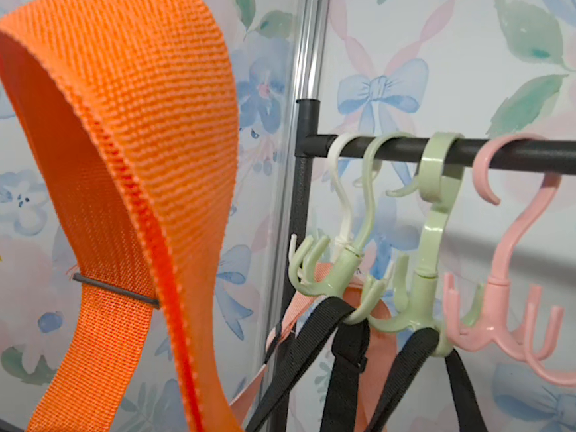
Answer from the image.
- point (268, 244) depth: 0.733 m.
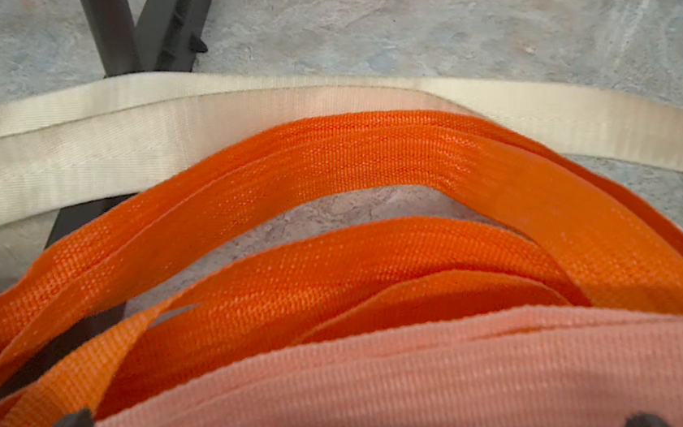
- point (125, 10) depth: 0.211 m.
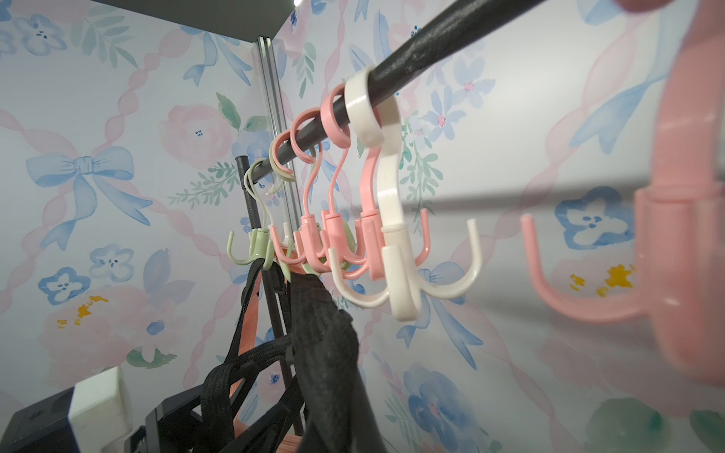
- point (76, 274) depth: 0.470 m.
